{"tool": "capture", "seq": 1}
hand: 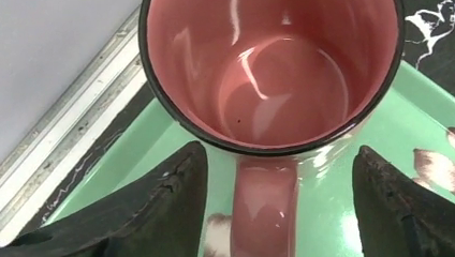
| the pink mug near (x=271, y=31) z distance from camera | 7.2 in. |
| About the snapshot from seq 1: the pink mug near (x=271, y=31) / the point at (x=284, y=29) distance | 0.2 in. |
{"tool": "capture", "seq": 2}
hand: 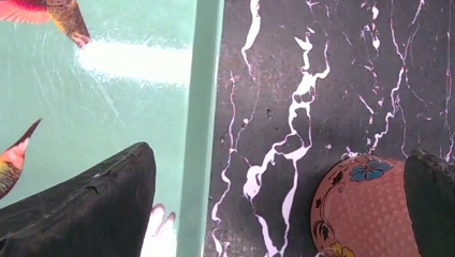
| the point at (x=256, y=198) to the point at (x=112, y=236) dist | 7.1 in. |
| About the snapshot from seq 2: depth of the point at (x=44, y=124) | 9.8 in. |
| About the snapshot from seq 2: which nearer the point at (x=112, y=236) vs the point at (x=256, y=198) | The point at (x=112, y=236). |
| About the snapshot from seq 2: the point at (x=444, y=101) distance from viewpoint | 13.2 in. |
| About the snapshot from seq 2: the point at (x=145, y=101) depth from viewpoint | 10.4 in. |
